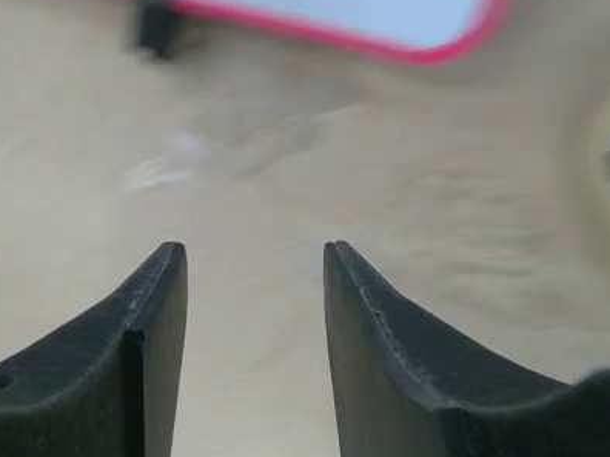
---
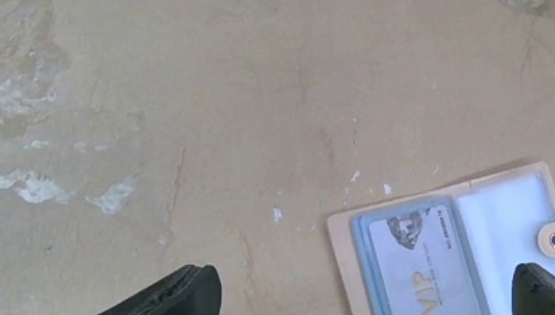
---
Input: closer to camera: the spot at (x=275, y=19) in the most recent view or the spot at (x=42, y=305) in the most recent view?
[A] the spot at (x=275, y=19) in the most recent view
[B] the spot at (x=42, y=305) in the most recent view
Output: B
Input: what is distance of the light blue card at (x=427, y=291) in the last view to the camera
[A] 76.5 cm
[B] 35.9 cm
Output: B
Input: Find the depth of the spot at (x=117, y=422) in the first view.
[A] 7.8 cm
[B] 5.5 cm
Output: A
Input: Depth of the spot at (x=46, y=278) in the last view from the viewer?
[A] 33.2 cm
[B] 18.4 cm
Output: A
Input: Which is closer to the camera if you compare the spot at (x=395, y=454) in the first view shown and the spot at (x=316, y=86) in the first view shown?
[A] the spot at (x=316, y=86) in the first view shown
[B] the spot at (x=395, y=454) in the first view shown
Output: B
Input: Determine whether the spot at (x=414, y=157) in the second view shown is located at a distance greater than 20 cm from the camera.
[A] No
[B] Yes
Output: B
